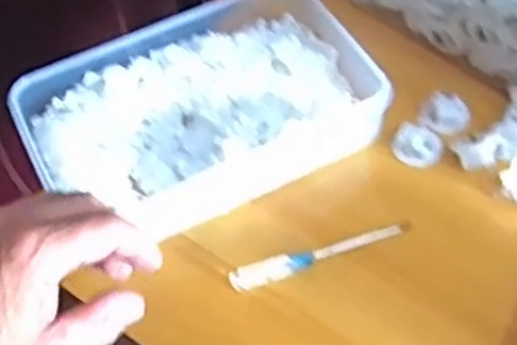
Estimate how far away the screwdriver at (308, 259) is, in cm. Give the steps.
Edge pixels: (229, 283), (406, 227)
True size parallel to the image plane ≈ 12.1 cm
Size in the image = √((406 - 229)² + (283 - 227)²) = 186 px
Focal length ≈ 810 px
Distance from the camera = focal length × true size / size in the image = 810 × 12.1 / 186 = 52.7 cm
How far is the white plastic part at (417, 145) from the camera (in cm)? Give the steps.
Edge pixels: (394, 135), (441, 158)
True size parallel to the image plane ≈ 3.6 cm
Size in the image = √((441 - 394)² + (158 - 135)²) = 52 px
Distance from the camera = focal length × true size / size in the image = 810 × 3.6 / 52 = 56.1 cm
